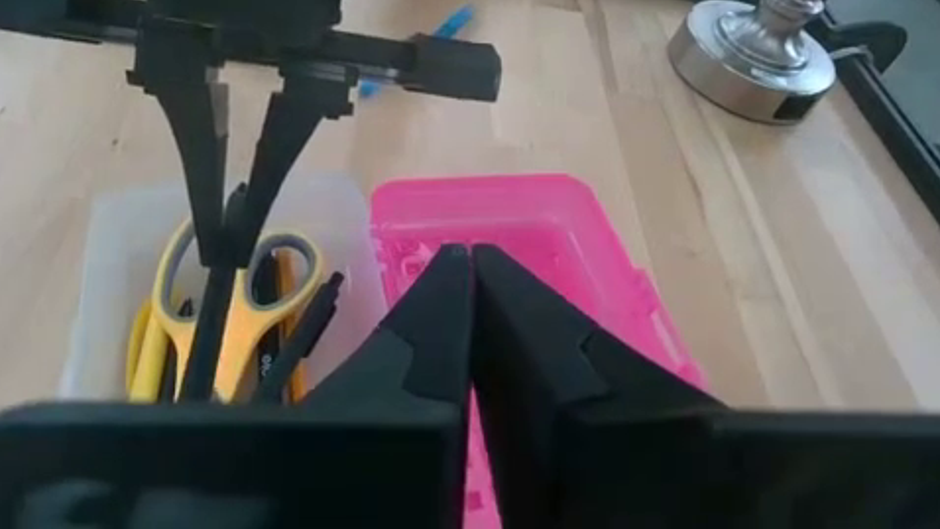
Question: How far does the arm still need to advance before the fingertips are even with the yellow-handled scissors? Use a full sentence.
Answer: Measured along the approach axis, the fingertips are short of the yellow-handled scissors by 15.1 cm.

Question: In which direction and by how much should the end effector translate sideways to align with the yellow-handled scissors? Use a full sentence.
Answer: The arm's lateral step to align the jaws with the yellow-handled scissors is 8.0 cm left.

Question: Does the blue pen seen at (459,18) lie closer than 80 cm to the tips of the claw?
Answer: yes

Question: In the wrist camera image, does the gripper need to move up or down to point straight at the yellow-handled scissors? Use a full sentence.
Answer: To line up on the yellow-handled scissors, the camera view shows the gripper should go down.

